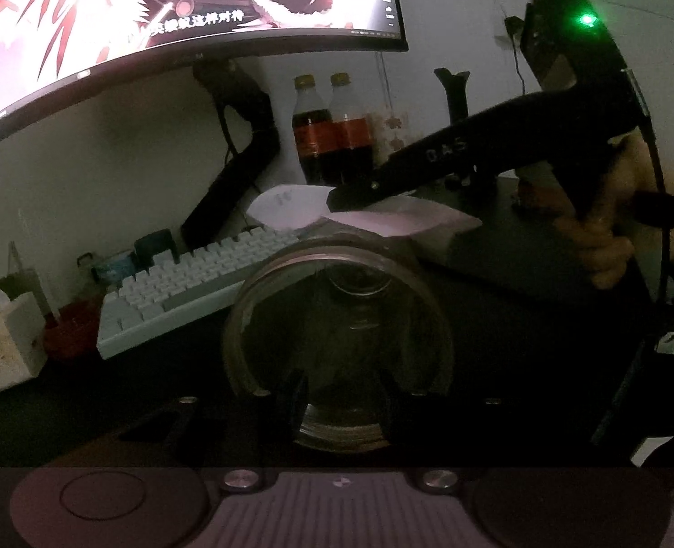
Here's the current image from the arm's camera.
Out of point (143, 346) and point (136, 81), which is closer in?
point (143, 346)
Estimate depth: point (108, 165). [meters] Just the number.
0.454
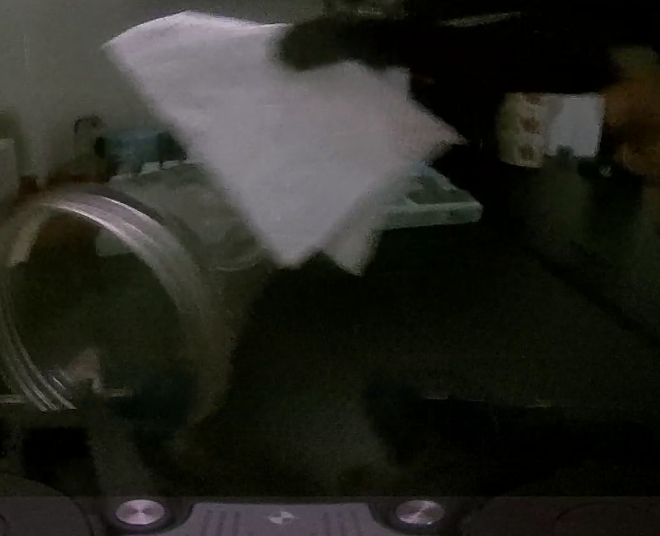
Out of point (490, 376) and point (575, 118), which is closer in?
point (490, 376)
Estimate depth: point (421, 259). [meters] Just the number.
0.319
